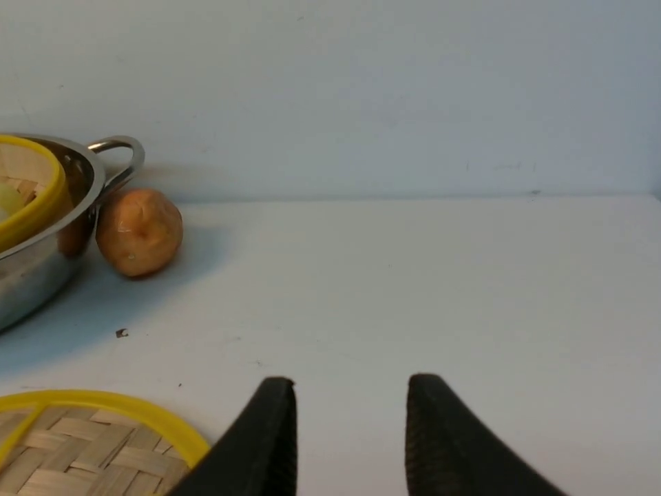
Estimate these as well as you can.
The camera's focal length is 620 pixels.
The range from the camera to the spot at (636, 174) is fifty-nine centimetres.
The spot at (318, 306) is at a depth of forty-five centimetres.
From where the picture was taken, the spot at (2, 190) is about forty-seven centimetres away.
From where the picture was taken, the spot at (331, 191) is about sixty-one centimetres away.
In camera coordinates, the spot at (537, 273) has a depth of forty-eight centimetres.
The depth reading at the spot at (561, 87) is fifty-five centimetres.
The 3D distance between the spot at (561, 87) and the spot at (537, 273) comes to eighteen centimetres.
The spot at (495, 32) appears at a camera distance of fifty-two centimetres.
